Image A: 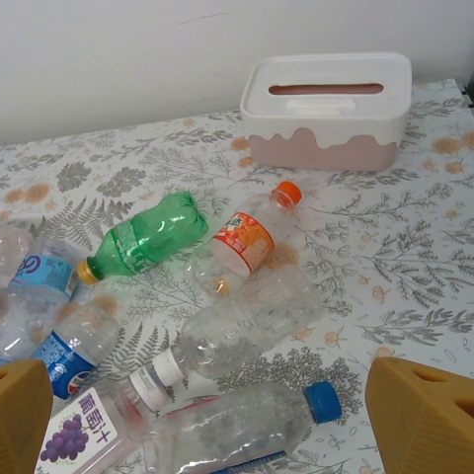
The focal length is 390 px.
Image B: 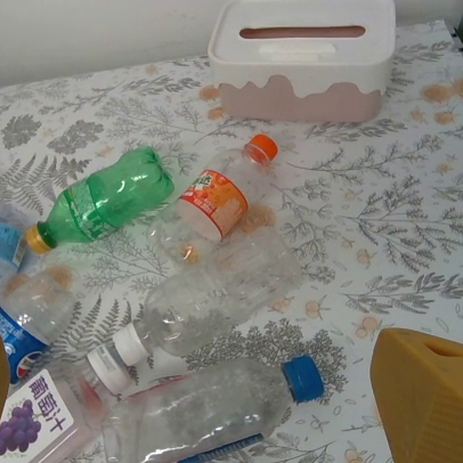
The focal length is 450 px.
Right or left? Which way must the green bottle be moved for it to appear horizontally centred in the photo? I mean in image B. right
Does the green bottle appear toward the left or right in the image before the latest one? left
